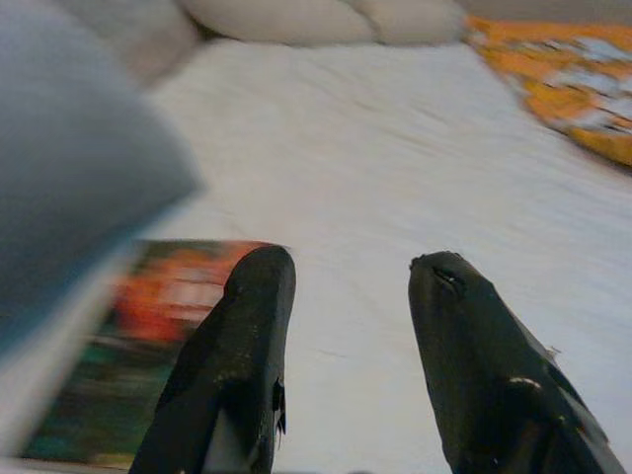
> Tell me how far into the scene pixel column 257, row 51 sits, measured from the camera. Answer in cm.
93.8 cm.
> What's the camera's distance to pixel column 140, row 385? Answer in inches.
11.0 in.
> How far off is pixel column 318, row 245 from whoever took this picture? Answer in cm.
40.8 cm.
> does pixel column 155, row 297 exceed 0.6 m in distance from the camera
No.
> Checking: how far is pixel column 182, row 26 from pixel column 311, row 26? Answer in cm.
30.4 cm.
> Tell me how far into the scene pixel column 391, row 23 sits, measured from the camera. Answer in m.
1.016 m.
